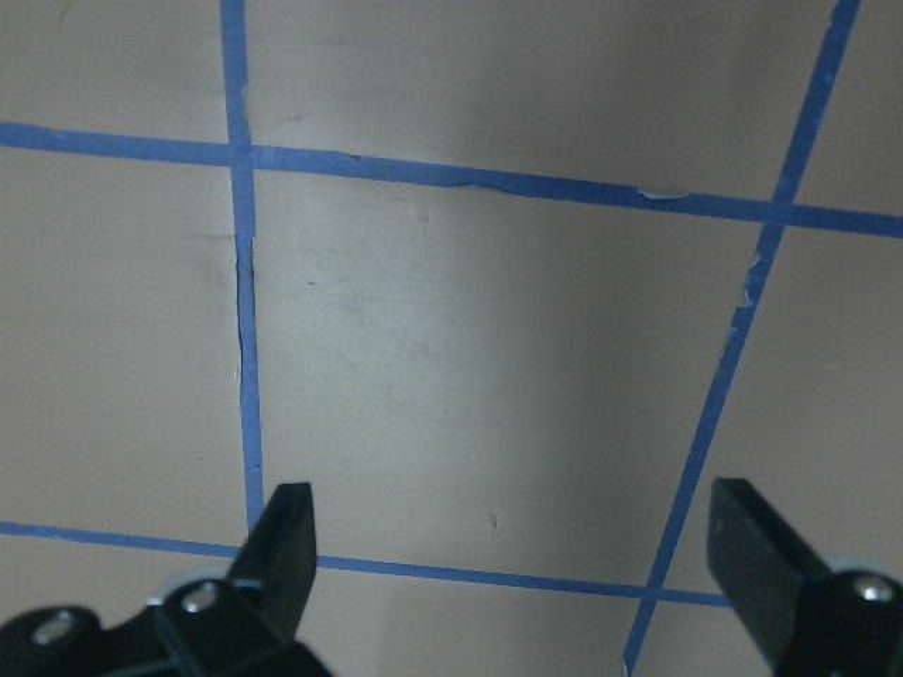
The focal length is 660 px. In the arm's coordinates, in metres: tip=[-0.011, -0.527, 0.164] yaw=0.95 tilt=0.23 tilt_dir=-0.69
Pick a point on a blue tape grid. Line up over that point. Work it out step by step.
Blue tape grid: at (835, 41)
Going straight down, the gripper lands at: (499, 268)
Offset right in the picture ≈ 0.134 m
Offset up in the picture ≈ 0.095 m
Picture right, in the arm's axes = (cos(yaw), sin(yaw)) = (cos(0.95), sin(0.95)) = (0.582, 0.813)
Picture up, in the arm's axes = (-sin(yaw), cos(yaw)) = (-0.813, 0.582)
Move = offset right * picture right + offset up * picture up = 0.134 * (0.582, 0.813) + 0.095 * (-0.813, 0.582) = (0.001, 0.164) m
New position = tip + move = (-0.011, -0.527) + (0.001, 0.164) = (-0.010, -0.363) m
Distance to move = sqrt(0.001^2 + 0.164^2) = 0.164 m
Lined up to begin with (within 0.02 m)? 0.164 >= 0.02, so no
